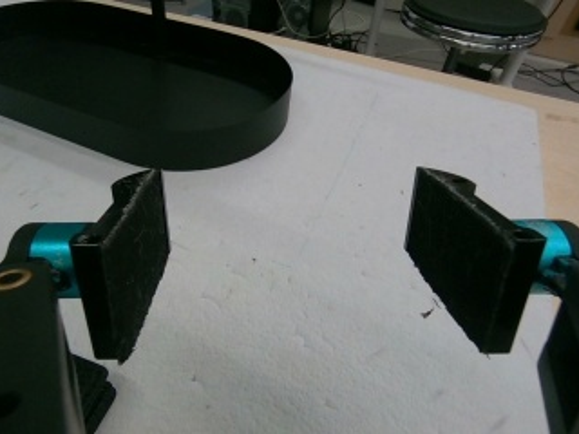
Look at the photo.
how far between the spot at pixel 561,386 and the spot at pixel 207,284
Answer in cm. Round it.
14 cm

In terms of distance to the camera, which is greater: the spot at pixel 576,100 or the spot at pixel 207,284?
the spot at pixel 576,100

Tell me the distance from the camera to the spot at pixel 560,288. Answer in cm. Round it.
8 cm

